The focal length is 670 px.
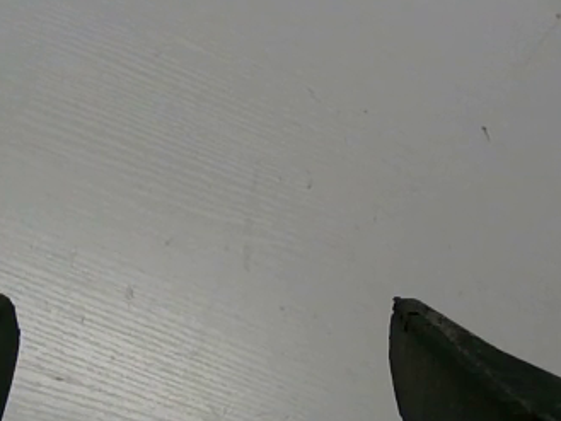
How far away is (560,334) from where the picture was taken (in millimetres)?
417

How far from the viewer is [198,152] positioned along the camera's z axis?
14.06 inches

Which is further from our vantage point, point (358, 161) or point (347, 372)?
point (358, 161)

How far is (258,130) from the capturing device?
377mm

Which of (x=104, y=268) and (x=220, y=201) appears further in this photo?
(x=220, y=201)

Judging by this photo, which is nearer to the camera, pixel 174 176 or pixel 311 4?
pixel 174 176

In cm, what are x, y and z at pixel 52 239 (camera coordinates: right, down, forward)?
(-10.8, 1.4, 30.8)

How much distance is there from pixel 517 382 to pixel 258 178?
0.277 metres

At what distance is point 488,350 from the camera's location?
0.109m

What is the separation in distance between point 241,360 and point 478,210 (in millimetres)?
186

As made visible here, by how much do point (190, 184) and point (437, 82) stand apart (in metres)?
0.191

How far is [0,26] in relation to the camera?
13.17 inches

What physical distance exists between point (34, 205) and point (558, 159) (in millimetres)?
344

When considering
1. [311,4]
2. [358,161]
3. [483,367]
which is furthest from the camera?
[311,4]

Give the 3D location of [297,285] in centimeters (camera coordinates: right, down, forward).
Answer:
(0.9, 4.0, 35.4)

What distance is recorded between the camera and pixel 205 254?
33.8cm

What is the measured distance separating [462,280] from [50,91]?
0.834 feet

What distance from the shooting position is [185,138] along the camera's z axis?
0.356 metres

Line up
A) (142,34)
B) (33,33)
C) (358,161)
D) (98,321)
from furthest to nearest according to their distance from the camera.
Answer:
(358,161)
(142,34)
(33,33)
(98,321)

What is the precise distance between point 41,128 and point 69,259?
6.9 cm

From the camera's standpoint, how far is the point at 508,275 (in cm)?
41.6

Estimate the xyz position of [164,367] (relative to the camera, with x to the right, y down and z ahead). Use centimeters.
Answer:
(-5.5, 7.4, 31.0)

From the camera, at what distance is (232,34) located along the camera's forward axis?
39.3 cm
